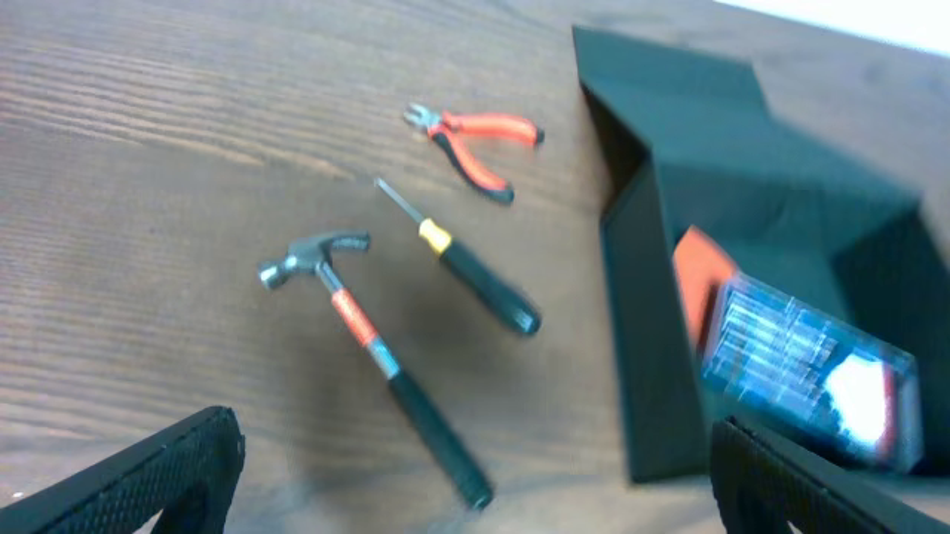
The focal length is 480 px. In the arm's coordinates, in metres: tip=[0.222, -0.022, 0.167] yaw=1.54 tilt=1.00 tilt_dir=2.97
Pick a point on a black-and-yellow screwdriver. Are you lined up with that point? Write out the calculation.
Black-and-yellow screwdriver: pixel (509, 304)
Spot straight below the gripper: (402, 503)
Error right in the picture ≈ 0.053 m
Error up in the picture ≈ 0.108 m
Picture right, in the arm's axes = (cos(yaw), sin(yaw)) = (cos(1.54), sin(1.54)) = (0.031, 1.000)
Picture up, in the arm's axes = (-sin(yaw), cos(yaw)) = (-1.000, 0.031)
Move = error right · picture right + error up · picture up = 0.053 · (0.031, 1.000) + 0.108 · (-1.000, 0.031) = (-0.106, 0.056) m
Target = tip + move = (0.222, -0.022) + (-0.106, 0.056) = (0.116, 0.034) m
Length of the move = √((-0.106)² + 0.056²) = 0.120 m
Lined up (within 0.02 m)? 0.120 ≥ 0.02, so no
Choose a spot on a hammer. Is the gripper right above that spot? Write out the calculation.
Hammer: pixel (308, 260)
Spot straight below the gripper: (402, 503)
Error right in the picture ≈ -0.067 m
Error up in the picture ≈ 0.127 m
Picture right, in the arm's axes = (cos(yaw), sin(yaw)) = (cos(1.54), sin(1.54)) = (0.031, 1.000)
Picture up, in the arm's axes = (-sin(yaw), cos(yaw)) = (-1.000, 0.031)
Move = error right · picture right + error up · picture up = -0.067 · (0.031, 1.000) + 0.127 · (-1.000, 0.031) = (-0.129, -0.063) m
Target = tip + move = (0.222, -0.022) + (-0.129, -0.063) = (0.093, -0.085) m
Length of the move = √((-0.129)² + (-0.063)²) = 0.144 m
Lined up (within 0.02 m)? 0.144 ≥ 0.02, so no
